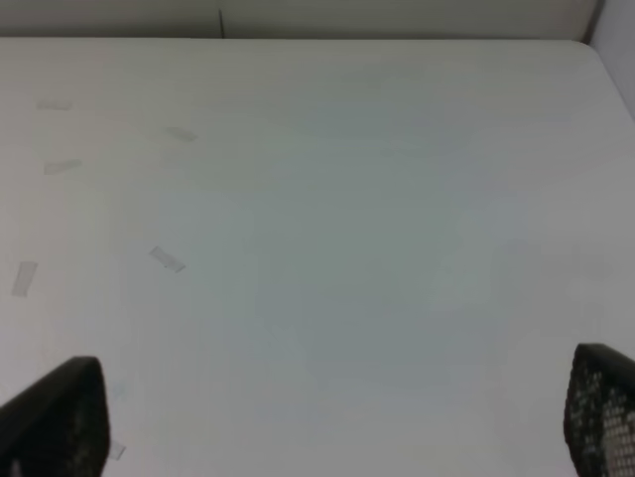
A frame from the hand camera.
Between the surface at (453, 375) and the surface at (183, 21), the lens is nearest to the surface at (453, 375).
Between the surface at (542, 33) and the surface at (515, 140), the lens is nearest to the surface at (515, 140).
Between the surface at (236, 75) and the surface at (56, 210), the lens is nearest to the surface at (56, 210).
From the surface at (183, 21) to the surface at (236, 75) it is 9 cm.
